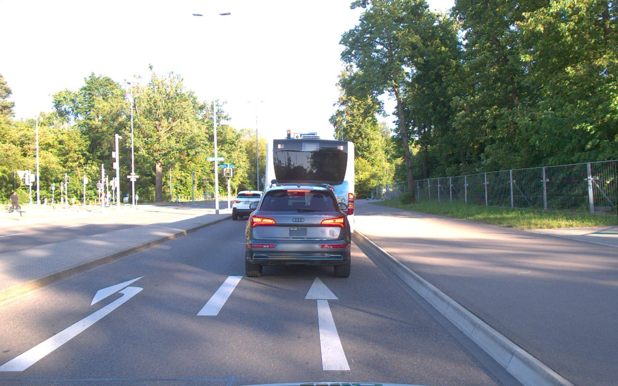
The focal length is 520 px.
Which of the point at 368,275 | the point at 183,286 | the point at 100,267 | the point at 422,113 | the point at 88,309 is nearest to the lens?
the point at 88,309

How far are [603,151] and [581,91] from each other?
14.0 feet

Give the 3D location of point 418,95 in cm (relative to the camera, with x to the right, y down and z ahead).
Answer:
(941, -813, 4670)

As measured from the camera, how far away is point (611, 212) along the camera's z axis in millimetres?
18315

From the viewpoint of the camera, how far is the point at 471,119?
31897 mm

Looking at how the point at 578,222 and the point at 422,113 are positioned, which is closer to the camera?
the point at 578,222

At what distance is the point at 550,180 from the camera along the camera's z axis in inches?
972

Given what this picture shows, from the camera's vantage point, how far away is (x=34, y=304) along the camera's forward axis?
699cm

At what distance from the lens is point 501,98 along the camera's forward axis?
30.5 metres

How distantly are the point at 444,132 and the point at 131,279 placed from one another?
35801mm

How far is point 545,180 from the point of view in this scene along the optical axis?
22061 millimetres

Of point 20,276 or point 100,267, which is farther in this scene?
point 100,267

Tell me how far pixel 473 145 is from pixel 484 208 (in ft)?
39.5

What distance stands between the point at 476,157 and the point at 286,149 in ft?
88.0

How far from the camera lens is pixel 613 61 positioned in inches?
789

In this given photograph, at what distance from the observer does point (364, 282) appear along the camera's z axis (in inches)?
343

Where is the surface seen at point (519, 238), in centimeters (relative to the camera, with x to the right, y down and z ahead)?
(526, 120, 1333)

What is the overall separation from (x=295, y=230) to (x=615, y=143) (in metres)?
15.2

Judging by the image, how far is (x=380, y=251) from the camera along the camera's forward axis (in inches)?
493

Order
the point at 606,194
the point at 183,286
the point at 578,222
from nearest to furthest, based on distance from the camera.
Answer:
the point at 183,286
the point at 578,222
the point at 606,194

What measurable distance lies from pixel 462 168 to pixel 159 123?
153 feet

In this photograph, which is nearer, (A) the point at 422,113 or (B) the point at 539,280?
(B) the point at 539,280

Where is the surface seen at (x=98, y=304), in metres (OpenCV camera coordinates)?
(-2.90, 1.47, 6.97)
